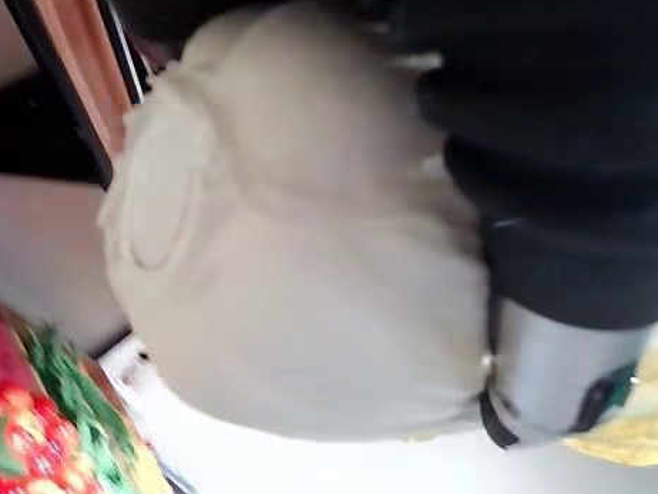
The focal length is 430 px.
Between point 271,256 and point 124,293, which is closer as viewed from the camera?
point 271,256

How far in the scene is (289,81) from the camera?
8.1 cm

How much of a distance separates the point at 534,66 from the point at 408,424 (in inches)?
3.10

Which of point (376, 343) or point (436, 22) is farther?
point (376, 343)

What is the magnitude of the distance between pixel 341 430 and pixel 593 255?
0.219 feet

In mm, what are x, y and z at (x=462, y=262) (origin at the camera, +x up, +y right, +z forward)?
(-3, 26, 83)

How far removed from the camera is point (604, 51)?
52mm

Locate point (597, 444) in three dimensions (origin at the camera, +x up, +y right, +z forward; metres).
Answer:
(-0.078, 0.106, 0.166)

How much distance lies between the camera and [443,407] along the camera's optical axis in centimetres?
9.7

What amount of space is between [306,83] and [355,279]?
3.7cm

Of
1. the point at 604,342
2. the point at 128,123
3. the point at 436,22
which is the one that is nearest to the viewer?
the point at 436,22

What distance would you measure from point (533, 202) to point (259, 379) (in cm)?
6.7

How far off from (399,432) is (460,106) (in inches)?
2.98

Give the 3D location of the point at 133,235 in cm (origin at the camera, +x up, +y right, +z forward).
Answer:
(0.3, -4.7, 10.4)

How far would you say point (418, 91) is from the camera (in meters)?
0.072

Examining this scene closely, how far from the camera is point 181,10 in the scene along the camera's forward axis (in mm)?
85

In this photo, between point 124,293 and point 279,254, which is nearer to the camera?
point 279,254

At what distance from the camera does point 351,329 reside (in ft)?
0.285

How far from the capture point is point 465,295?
0.086 metres

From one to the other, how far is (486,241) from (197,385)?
2.91 inches

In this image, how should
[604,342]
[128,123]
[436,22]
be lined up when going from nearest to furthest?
1. [436,22]
2. [604,342]
3. [128,123]

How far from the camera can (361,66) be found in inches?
3.16

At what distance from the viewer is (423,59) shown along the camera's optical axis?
7.9 cm
